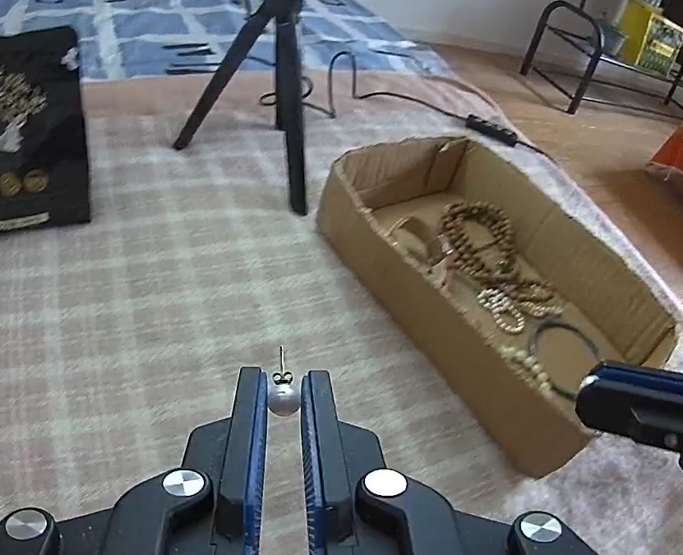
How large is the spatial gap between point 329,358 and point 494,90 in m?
1.69

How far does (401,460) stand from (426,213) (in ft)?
0.77

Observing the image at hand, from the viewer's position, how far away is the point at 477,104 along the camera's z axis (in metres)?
0.68

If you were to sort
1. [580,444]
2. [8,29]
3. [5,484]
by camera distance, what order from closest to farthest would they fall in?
1. [5,484]
2. [580,444]
3. [8,29]

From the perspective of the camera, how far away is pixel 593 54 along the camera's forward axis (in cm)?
161.5

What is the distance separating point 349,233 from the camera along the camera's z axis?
0.35m

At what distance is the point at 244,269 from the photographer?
352 millimetres

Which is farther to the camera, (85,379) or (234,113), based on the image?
(234,113)

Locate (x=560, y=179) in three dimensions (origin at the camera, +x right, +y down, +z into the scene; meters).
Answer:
(0.270, -0.116, 0.573)

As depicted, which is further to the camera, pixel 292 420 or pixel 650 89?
pixel 650 89

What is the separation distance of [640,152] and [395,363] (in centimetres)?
191.2

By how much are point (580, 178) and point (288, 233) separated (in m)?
1.27

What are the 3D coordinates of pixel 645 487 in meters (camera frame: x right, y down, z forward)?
(0.224, 0.152, 0.296)

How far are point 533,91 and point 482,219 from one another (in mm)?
1667

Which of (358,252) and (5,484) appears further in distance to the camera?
(358,252)

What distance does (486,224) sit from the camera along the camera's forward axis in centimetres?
44.9

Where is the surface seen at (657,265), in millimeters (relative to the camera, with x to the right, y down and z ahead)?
(847, -20, 1159)

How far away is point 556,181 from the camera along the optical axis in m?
0.57

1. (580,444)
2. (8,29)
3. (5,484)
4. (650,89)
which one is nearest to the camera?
(5,484)

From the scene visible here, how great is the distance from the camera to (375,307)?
357 millimetres

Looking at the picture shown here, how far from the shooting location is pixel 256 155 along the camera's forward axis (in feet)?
1.50

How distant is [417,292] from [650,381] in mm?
171

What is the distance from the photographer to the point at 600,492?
0.944 ft
